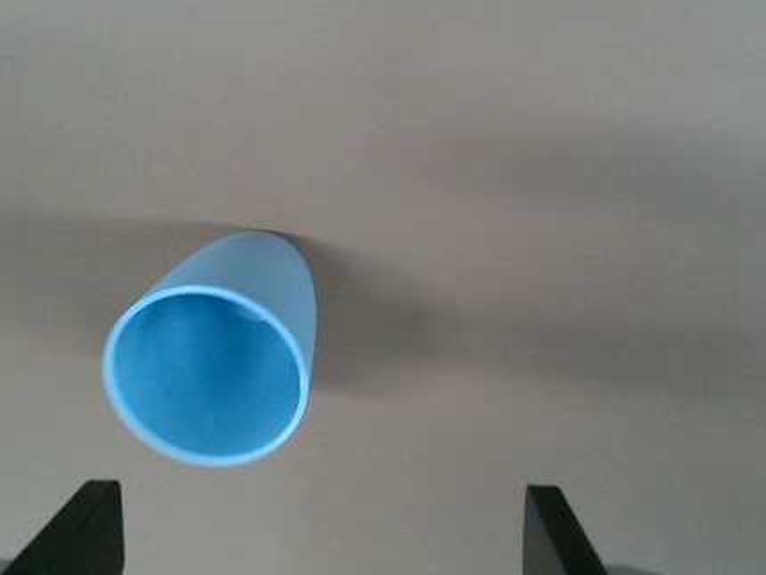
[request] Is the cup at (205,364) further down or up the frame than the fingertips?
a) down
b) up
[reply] b)
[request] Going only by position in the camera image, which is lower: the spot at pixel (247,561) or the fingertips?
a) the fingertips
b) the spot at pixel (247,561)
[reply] b)
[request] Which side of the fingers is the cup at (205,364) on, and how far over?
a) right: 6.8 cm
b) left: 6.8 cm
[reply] b)
